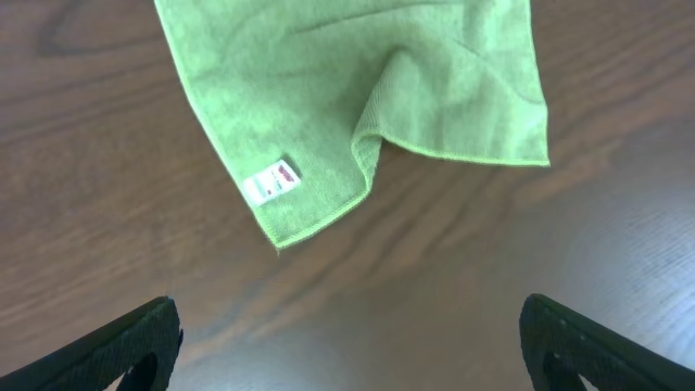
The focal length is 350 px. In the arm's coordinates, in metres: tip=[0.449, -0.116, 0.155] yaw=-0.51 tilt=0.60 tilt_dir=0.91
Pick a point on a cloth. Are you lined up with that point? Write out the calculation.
Cloth: pixel (319, 77)
Spot straight below the gripper: (321, 279)
Gap right in the image ≈ -0.004 m
Gap up in the image ≈ 0.151 m
Image right, in the arm's axes = (cos(yaw), sin(yaw)) = (cos(-0.51), sin(-0.51)) = (0.873, -0.488)
Image up, in the arm's axes = (-sin(yaw), cos(yaw)) = (0.488, 0.873)
Move = gap right × image right + gap up × image up = -0.004 × (0.873, -0.488) + 0.151 × (0.488, 0.873) = (0.070, 0.134) m
New position = tip + move = (0.449, -0.116) + (0.070, 0.134) = (0.519, 0.018) m
Distance to move = √(0.070² + 0.134²) = 0.151 m
Lined up (within 0.02 m)? 0.151 ≥ 0.02, so no
